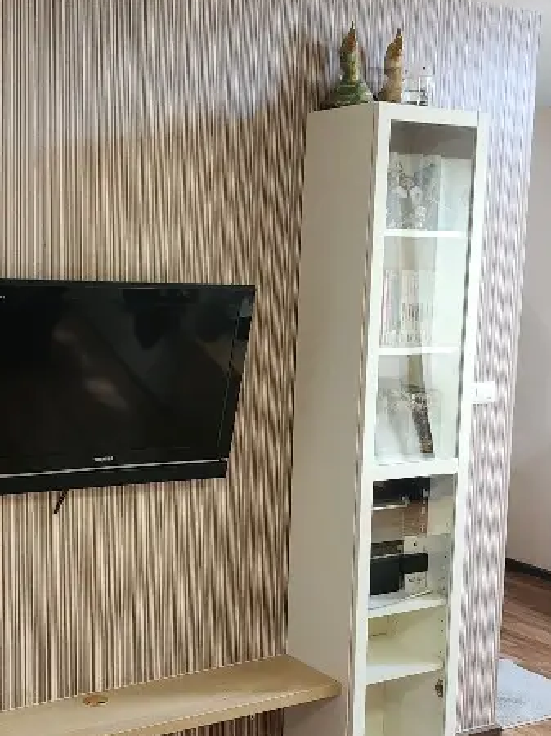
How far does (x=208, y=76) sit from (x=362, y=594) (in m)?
1.61

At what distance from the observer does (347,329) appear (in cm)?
337

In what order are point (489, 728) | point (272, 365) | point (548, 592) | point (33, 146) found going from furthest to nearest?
point (548, 592), point (489, 728), point (272, 365), point (33, 146)

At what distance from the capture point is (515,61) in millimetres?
4088

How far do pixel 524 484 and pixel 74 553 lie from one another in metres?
3.94

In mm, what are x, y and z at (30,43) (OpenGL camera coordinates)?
(-655, 864, -2923)

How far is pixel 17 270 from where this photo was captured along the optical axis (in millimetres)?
2937

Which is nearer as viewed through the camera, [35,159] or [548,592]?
[35,159]

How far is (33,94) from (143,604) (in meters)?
1.50

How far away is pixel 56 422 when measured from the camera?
9.60 feet

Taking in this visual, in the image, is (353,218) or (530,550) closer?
(353,218)

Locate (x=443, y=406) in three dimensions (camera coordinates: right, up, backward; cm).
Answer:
(52, -12, -359)

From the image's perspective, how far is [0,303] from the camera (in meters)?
2.72

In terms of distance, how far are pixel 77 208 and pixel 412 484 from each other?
1.37 meters

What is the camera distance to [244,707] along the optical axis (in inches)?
126

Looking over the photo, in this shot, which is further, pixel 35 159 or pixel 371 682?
pixel 371 682

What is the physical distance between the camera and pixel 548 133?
6423 mm

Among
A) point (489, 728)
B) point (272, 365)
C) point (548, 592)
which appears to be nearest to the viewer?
point (272, 365)

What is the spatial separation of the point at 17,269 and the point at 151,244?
44cm

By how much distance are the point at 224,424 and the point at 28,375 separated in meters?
0.69

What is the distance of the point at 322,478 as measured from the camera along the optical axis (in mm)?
3464

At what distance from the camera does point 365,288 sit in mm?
3314

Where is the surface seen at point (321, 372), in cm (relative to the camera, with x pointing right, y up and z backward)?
(14, -1, -346)
